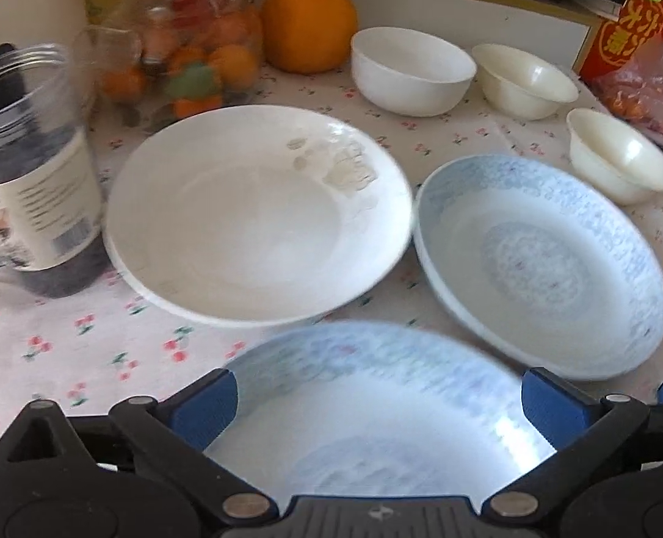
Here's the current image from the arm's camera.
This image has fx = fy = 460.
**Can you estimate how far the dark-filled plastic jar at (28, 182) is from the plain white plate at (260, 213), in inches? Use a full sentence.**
The segment joining the plain white plate at (260, 213) and the dark-filled plastic jar at (28, 182) has a length of 5.5 inches.

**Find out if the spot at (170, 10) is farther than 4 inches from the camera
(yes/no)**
Yes.

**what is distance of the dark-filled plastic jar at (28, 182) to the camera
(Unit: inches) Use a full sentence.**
The dark-filled plastic jar at (28, 182) is at a depth of 6.4 inches.

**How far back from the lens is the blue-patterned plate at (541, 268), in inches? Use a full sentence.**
From the viewpoint of this photo, the blue-patterned plate at (541, 268) is 10.4 inches away.

